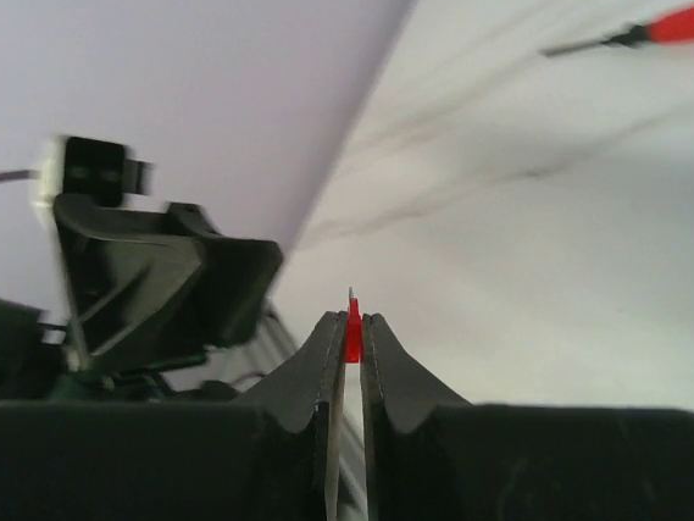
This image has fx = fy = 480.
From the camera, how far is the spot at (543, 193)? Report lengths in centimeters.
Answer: 36.3
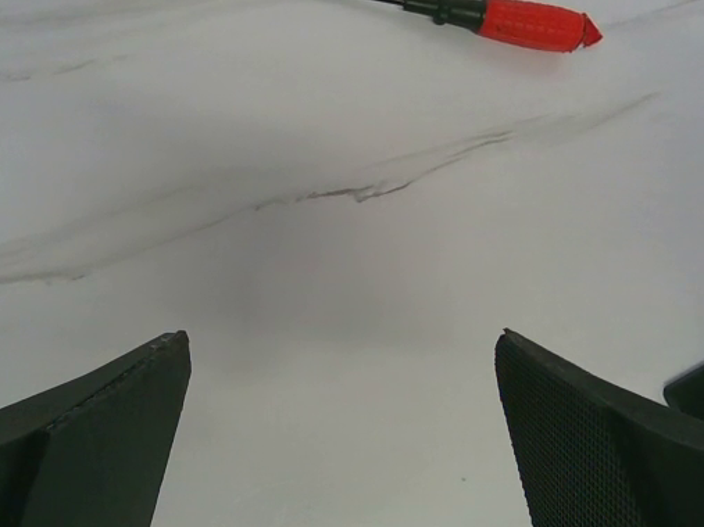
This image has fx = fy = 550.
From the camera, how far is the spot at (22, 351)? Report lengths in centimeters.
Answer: 22.0
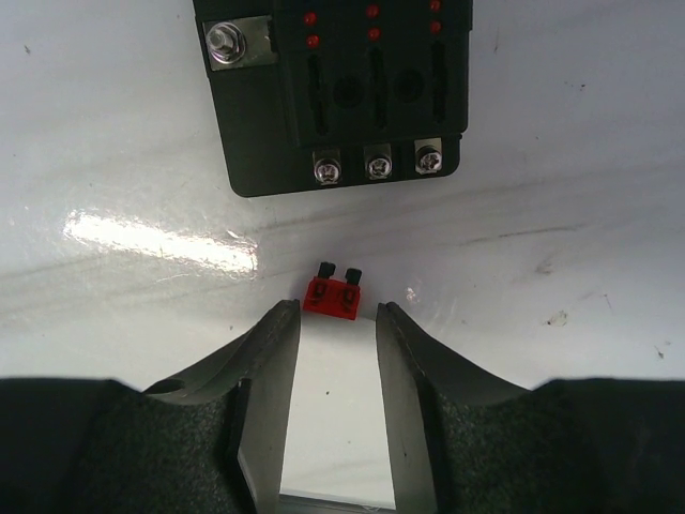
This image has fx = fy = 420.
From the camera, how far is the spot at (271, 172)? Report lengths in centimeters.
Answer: 12.7
